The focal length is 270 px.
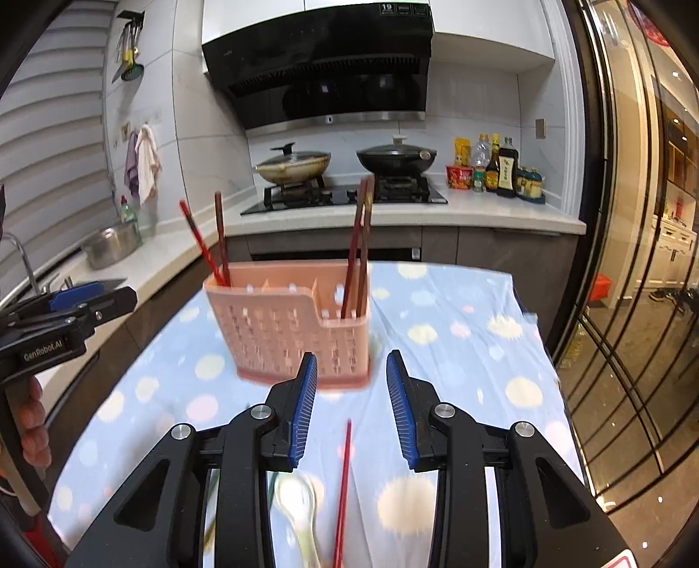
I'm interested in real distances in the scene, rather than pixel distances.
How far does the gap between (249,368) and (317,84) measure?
1.178m

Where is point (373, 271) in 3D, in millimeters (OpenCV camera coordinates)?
(47, -47, 567)

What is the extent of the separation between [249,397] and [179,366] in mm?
154

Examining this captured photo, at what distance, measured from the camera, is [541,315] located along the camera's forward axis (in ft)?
3.056

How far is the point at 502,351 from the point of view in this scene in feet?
1.152

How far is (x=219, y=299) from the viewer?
10.88 inches

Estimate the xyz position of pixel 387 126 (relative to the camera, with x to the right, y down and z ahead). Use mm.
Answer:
(176, -813, 1133)

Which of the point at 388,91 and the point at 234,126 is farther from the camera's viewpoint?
the point at 234,126

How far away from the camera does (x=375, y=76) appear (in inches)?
34.44

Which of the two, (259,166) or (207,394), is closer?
(207,394)

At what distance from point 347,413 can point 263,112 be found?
1327 millimetres

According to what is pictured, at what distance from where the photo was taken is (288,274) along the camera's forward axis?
31.8 centimetres

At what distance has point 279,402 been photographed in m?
0.083

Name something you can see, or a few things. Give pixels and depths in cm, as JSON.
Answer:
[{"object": "white spoon", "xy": [299, 498], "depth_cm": 20.2}, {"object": "red chopstick", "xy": [343, 485], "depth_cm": 21.7}]

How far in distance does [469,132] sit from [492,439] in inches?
56.70

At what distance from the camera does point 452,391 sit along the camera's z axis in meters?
0.306

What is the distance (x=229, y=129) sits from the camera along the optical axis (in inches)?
40.38

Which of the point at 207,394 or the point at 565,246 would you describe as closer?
the point at 207,394
